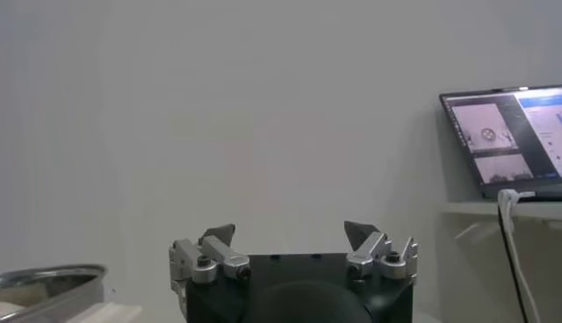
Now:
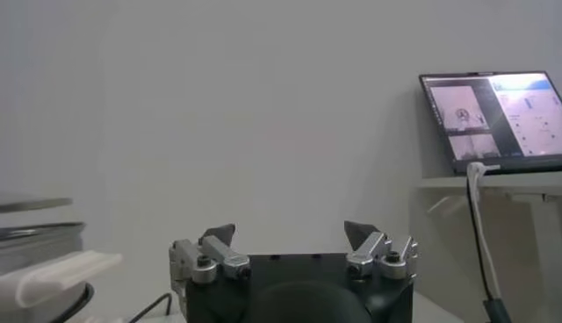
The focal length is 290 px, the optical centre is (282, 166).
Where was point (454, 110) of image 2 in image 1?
[479, 130]
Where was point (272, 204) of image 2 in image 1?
[292, 233]
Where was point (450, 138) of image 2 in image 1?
[477, 160]
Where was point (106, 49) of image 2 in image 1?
[127, 84]
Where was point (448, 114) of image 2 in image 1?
[472, 135]
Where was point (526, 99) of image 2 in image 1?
[558, 115]
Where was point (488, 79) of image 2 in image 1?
[514, 95]
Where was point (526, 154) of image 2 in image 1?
[561, 174]
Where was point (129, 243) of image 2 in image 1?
[150, 274]
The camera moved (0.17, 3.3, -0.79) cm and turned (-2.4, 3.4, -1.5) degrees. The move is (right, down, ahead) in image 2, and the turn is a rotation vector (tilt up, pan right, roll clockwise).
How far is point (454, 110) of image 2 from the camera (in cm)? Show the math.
In image 1: (479, 130)
Lens distortion: small
With the camera's turn undone = (479, 130) rotated by (2.4, -3.4, 1.5) degrees = (457, 124)
Shift in y = 124 - 110 = 14 px
Pixels from centre = 124 - 166 = -42 px
Depth = (focal length * move down - pixels from centre * move ahead) / shift = (290 * 3.3 - (-42) * (-0.79)) / 14 = (957 - 33.18) / 14 = 923.82 / 14 = 66.0 cm
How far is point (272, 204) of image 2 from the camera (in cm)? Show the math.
In image 1: (292, 233)
Lens distortion: small
With the camera's turn undone = (292, 233) rotated by (2.4, -3.4, 1.5) degrees = (273, 220)
Shift in y = 220 - 204 = 16 px
Pixels from centre = 220 - 166 = 54 px
Depth = (focal length * move down - pixels from centre * move ahead) / shift = (290 * 3.3 - 54 * (-0.79)) / 16 = (957 - (-42.66)) / 16 = 999.66 / 16 = 62.5 cm
